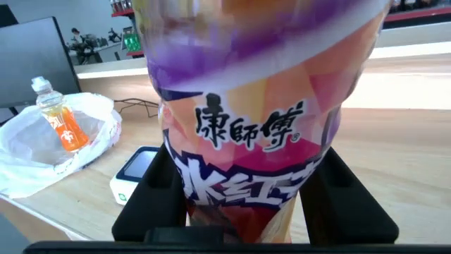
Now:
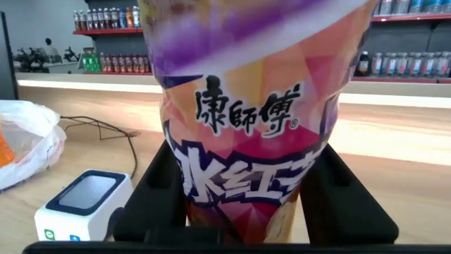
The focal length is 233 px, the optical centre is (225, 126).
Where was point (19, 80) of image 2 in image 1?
[78, 74]
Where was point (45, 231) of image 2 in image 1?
[119, 194]
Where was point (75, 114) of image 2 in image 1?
[126, 97]
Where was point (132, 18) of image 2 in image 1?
out of view
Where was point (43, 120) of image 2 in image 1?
[102, 107]
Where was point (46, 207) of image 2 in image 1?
[116, 177]
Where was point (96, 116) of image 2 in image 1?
[144, 97]
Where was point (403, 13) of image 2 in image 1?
out of view
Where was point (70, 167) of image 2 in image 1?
[129, 143]
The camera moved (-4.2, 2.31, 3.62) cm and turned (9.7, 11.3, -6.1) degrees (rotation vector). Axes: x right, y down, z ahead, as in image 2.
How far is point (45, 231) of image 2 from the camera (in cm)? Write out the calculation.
Same point in image 1: (119, 194)
Lens distortion: small
With the camera's turn undone = (119, 194) rotated by (-9.7, -11.3, 6.1) degrees = (36, 235)
Parallax in x = 36 - 45 = -9 px, too small to triangulate
Depth ~ 32.4 cm
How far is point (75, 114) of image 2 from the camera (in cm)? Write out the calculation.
Same point in image 1: (126, 97)
Lens distortion: small
With the camera's turn undone = (126, 97) rotated by (-9.7, -11.3, 6.1) degrees = (70, 122)
Parallax in y = 122 - 114 = 8 px, too small to triangulate
Depth ~ 87.8 cm
